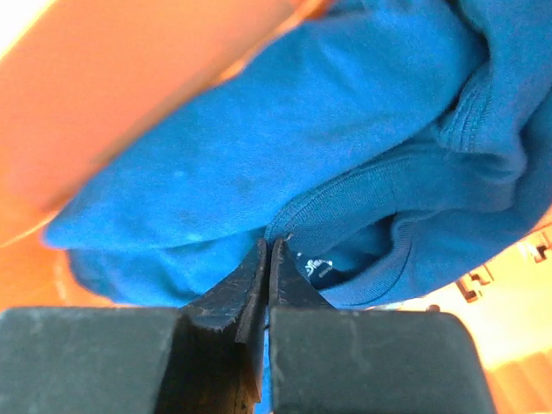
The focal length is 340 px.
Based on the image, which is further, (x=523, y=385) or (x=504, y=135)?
(x=523, y=385)

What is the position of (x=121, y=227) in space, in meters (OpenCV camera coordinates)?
(-0.076, 0.010, 0.170)

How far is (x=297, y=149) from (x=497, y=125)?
0.07 meters

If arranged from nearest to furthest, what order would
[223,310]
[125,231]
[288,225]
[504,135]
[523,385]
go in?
[223,310], [504,135], [288,225], [125,231], [523,385]

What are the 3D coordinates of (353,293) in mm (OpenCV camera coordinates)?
(36, 40, 157)

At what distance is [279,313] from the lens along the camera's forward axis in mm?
34

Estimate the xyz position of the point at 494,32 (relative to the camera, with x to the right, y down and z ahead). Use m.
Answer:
(0.070, -0.056, 0.107)

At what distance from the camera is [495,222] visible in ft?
0.49

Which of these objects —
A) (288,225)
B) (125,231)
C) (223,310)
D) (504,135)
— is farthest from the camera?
(125,231)

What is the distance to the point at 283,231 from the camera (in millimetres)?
146

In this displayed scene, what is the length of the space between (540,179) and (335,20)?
0.11 metres

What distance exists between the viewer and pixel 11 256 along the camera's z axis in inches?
8.70

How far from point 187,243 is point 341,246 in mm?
73

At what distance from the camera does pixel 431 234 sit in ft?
0.52

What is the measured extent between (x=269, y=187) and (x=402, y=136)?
5.7 centimetres

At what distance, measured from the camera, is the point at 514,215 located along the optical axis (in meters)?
0.15

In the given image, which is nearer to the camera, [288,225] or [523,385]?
[288,225]

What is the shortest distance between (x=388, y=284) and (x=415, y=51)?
100mm

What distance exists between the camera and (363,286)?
6.16 inches

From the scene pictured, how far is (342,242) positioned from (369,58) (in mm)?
79

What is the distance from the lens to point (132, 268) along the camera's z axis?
21.1 cm

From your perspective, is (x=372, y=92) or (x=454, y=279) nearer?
(x=372, y=92)

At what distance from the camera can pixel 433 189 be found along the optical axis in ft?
0.47
